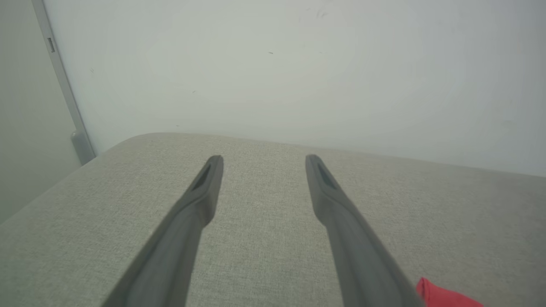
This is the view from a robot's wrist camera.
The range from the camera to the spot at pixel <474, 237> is twenty-four centimetres.
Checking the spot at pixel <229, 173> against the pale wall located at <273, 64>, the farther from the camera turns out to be the pale wall located at <273, 64>.
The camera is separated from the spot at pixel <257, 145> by forty-three centimetres.
